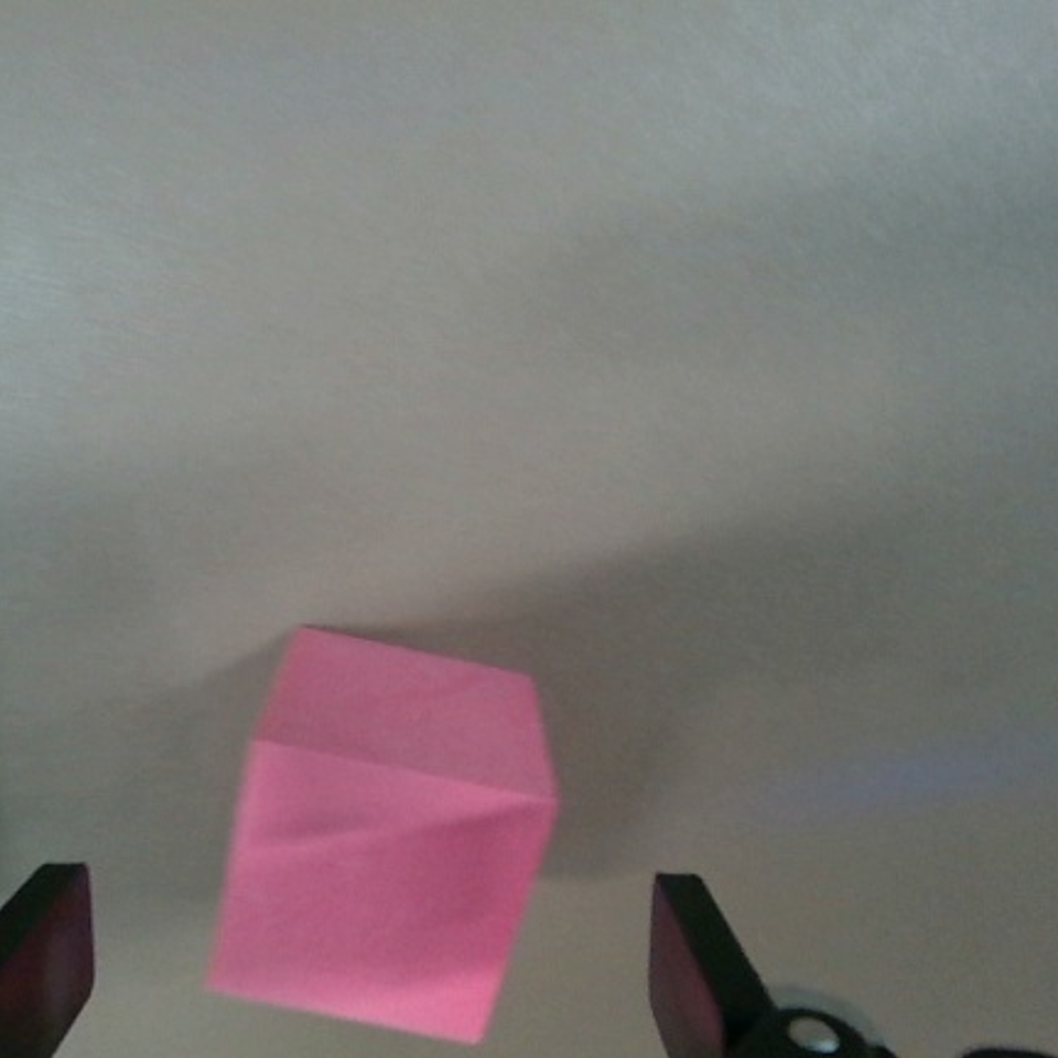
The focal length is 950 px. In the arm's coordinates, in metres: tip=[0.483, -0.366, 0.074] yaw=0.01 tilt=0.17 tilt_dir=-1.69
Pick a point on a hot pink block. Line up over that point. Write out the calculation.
Hot pink block: pixel (386, 838)
Going straight down, the gripper lands at: (381, 850)
Gap right in the image ≈ 0.001 m
Gap up in the image ≈ 0.002 m
Image right, in the arm's axes = (cos(yaw), sin(yaw)) = (cos(0.01), sin(0.01)) = (1.000, 0.010)
Image up, in the arm's axes = (-sin(yaw), cos(yaw)) = (-0.010, 1.000)
Move = gap right × image right + gap up × image up = 0.001 × (1.000, 0.010) + 0.002 × (-0.010, 1.000) = (0.001, 0.002) m
New position = tip + move = (0.483, -0.366) + (0.001, 0.002) = (0.484, -0.364) m
Length of the move = √(0.001² + 0.002²) = 0.002 m
Lined up before the move (within 0.02 m)? 0.002 < 0.02, so yes
